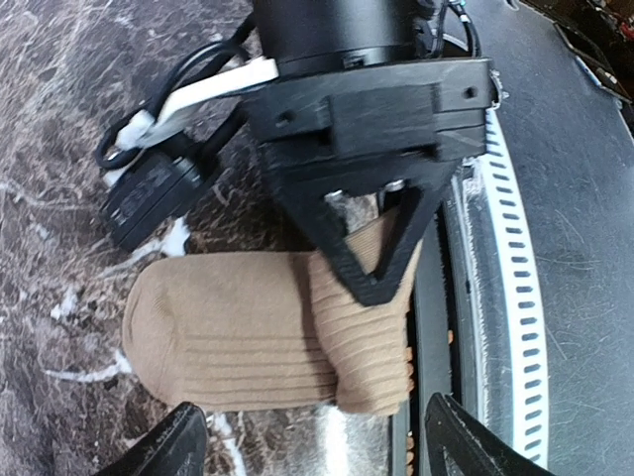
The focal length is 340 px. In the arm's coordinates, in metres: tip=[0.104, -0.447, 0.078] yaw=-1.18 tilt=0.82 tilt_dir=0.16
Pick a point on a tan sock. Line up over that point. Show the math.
Tan sock: at (221, 336)
Going straight down, the gripper lands at: (284, 400)
Gap right in the image ~ -0.031 m
Gap up in the image ~ 0.030 m
Image right, in the arm's axes = (cos(yaw), sin(yaw)) = (cos(-1.18), sin(-1.18)) = (0.381, -0.925)
Image up, in the arm's axes = (-sin(yaw), cos(yaw)) = (0.925, 0.381)
Move = gap right * image right + gap up * image up = -0.031 * (0.381, -0.925) + 0.030 * (0.925, 0.381) = (0.016, 0.040) m
Goal = tip + move = (0.104, -0.447) + (0.016, 0.040) = (0.120, -0.407) m
Length of the move = sqrt(0.016**2 + 0.040**2) = 0.043 m
Lined up to begin with (within 0.02 m)? 0.043 >= 0.02, so no
